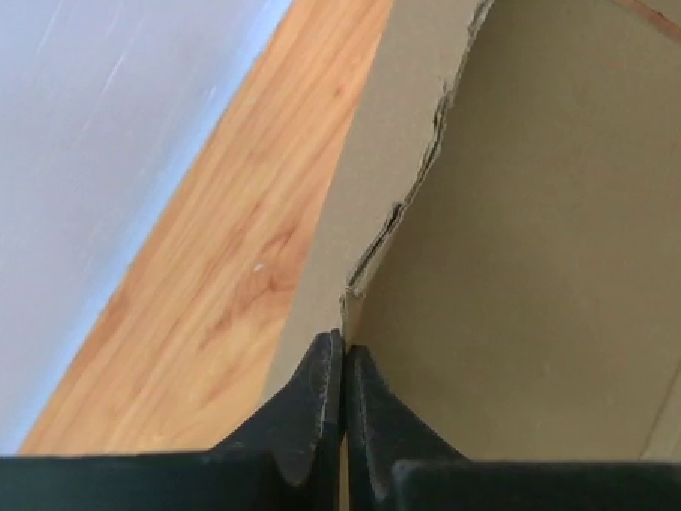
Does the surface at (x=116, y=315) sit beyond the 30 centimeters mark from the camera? Yes
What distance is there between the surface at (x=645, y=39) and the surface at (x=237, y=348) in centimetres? 32.4 centimeters
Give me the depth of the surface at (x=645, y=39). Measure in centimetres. 22.0 centimeters
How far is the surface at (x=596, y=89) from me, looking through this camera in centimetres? 21.8 centimeters
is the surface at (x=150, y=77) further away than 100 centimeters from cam No
